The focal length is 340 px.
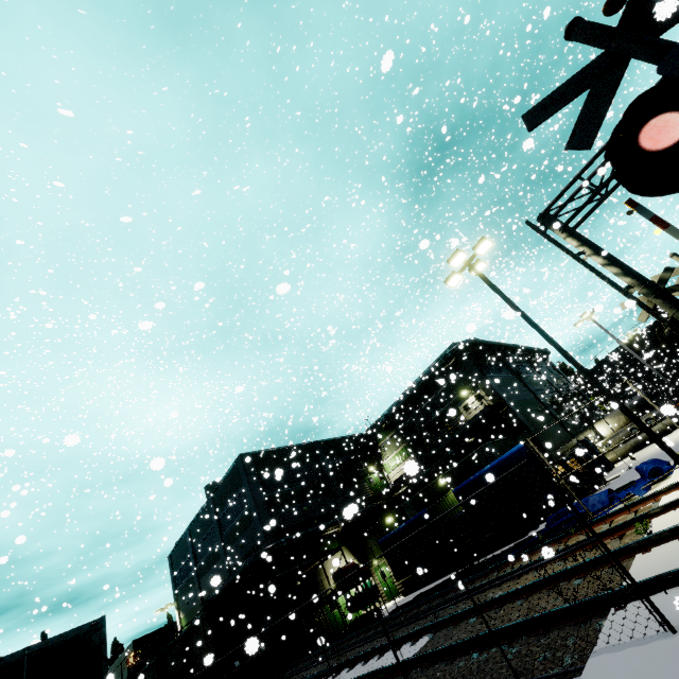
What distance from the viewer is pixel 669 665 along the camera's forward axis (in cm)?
304

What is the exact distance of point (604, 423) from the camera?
34625 mm

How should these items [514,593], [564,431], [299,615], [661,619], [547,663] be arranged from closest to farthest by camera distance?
[661,619] → [547,663] → [514,593] → [299,615] → [564,431]

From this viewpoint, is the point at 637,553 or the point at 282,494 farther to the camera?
the point at 282,494

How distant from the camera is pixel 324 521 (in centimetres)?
3039

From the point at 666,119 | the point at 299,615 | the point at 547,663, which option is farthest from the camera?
the point at 299,615

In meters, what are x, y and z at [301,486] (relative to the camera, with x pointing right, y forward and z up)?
(-3.52, 31.72, -13.73)

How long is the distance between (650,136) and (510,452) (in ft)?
42.0

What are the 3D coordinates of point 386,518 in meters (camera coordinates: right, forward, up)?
(3.91, 28.09, -14.79)

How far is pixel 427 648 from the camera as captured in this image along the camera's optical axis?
7.97 m

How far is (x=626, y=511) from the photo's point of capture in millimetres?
9430

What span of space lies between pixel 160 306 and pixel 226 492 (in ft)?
108

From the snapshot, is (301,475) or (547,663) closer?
(547,663)

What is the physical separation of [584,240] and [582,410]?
37333 mm

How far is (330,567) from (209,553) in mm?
14365

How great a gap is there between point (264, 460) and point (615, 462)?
3079cm

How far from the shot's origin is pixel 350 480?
3528 cm

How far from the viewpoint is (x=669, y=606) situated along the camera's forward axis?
3916mm

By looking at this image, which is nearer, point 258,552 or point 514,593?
point 514,593

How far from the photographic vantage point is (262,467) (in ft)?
102

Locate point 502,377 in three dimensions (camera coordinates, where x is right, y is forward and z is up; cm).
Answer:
(1623, 3384, -375)

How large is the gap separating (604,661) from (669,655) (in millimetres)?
751

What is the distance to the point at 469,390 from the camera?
28.8 m
